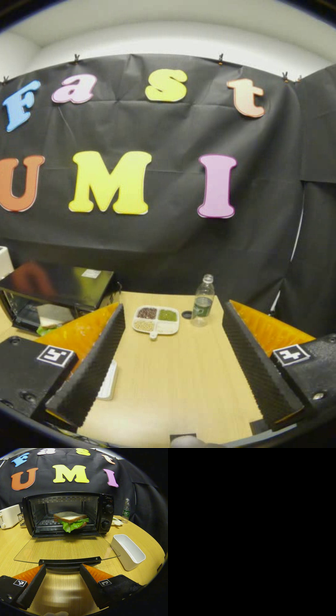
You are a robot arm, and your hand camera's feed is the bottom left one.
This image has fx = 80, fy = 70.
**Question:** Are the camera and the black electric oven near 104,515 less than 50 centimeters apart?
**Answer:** Yes.

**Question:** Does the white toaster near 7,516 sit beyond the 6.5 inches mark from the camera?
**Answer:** Yes.

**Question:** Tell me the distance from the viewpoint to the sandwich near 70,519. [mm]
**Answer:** 244

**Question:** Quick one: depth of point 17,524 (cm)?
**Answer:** 35.3

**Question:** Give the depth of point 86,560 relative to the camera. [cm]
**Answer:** 15.0

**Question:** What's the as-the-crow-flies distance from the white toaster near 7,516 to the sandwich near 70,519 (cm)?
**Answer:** 38.9

